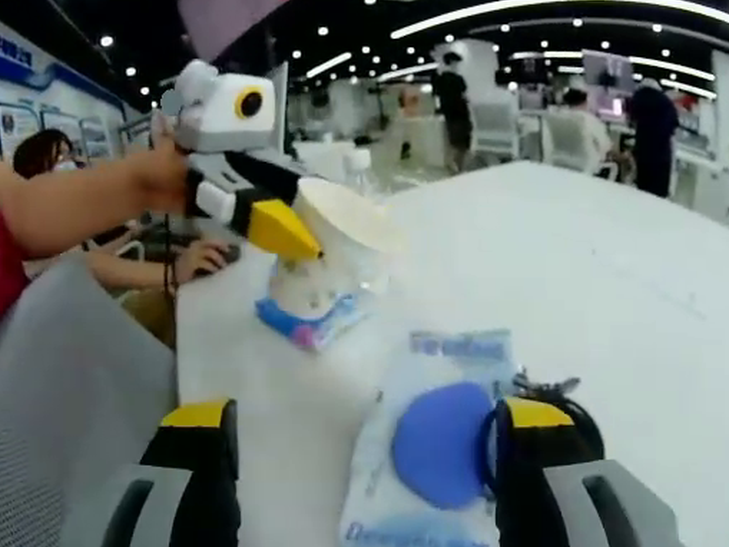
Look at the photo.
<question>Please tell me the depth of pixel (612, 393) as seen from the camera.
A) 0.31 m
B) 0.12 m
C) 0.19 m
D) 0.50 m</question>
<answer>C)</answer>
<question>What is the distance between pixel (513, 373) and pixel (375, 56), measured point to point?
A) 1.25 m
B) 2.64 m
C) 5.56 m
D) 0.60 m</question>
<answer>C)</answer>
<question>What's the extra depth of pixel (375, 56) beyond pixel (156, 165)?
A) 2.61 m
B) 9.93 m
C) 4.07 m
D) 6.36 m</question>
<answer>C)</answer>
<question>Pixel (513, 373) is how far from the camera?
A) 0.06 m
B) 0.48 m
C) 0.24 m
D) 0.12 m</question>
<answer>C)</answer>
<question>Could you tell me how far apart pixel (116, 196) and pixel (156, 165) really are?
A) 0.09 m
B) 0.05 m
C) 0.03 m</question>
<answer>B)</answer>
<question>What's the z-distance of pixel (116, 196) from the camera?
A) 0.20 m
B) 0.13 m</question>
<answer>A)</answer>
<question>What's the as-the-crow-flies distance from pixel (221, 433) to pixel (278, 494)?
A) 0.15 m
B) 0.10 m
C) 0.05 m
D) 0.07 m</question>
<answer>A)</answer>
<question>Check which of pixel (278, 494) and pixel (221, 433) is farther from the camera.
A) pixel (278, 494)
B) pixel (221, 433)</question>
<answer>A)</answer>
